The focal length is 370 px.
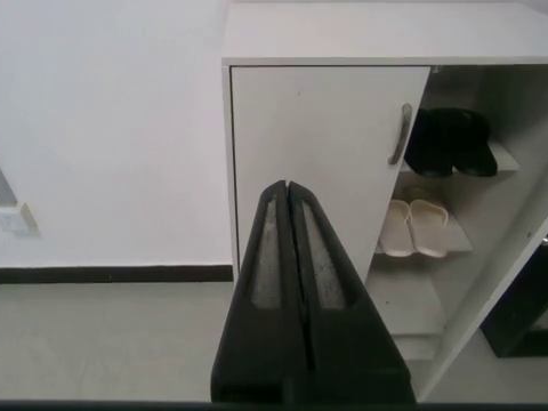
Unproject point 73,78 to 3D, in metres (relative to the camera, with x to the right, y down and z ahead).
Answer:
(-0.406, -0.257, 0.738)

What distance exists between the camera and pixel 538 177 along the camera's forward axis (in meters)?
0.637

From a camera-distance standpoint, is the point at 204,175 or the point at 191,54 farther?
the point at 204,175

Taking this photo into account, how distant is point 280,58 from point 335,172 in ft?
0.639

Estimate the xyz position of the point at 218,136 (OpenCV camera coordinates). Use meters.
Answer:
(-0.123, -0.151, 0.820)

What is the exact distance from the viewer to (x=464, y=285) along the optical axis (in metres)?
0.858

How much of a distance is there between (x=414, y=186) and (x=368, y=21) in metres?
0.485

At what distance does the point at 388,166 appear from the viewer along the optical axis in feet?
1.868

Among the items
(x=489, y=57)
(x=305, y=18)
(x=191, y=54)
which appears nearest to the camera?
(x=489, y=57)

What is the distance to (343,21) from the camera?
0.561 metres

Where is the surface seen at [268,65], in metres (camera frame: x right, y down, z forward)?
(-0.007, -0.165, 0.444)

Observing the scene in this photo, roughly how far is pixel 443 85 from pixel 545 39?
0.943ft

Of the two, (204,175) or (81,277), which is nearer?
(204,175)

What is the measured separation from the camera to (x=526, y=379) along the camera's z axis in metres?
0.992

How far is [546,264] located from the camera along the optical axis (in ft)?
2.741

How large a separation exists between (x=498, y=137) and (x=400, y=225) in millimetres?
257

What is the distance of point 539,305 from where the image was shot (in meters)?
0.857

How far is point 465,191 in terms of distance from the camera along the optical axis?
85.9cm

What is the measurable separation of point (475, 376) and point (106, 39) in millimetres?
1171

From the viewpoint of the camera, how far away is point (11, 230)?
0.964 m

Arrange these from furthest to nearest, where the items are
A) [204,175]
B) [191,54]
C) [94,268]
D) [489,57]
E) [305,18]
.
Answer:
[94,268]
[204,175]
[191,54]
[305,18]
[489,57]

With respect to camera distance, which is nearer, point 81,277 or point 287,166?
point 287,166

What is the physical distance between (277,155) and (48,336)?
0.909m
